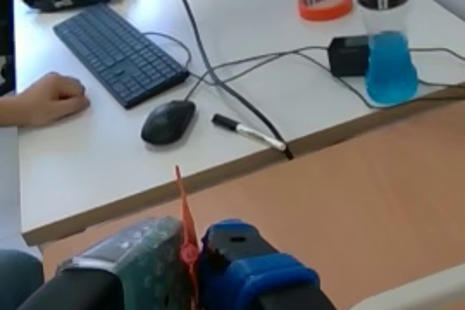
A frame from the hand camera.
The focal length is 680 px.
Operator: When adding a border on one side to centre the blue solution, which side is left without a border, left or right?
Robot: Left
Operator: Were the mouse swapped with the blue solution, would the mouse move toward the left side of the frame?
Robot: No
Operator: After a quarter turn clockwise of the image, which of the blue solution or the mouse lies closer to the right edge?
Robot: The blue solution
